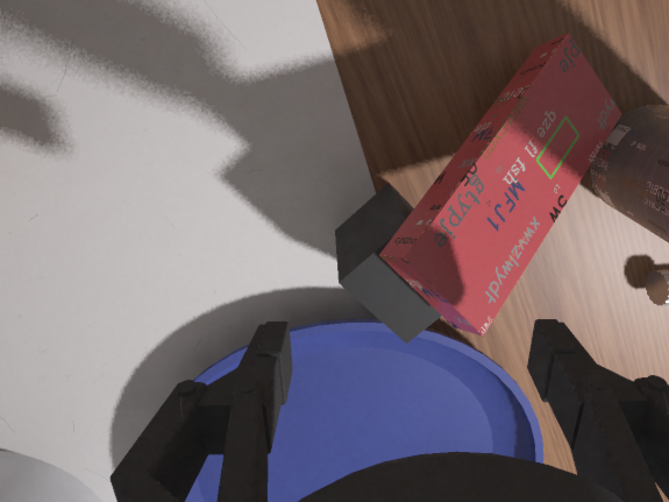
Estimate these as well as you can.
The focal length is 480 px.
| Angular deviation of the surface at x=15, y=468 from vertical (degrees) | 16 |
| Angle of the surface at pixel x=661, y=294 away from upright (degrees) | 1 |
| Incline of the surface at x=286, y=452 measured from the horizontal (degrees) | 0 |
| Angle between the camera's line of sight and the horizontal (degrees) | 64 |
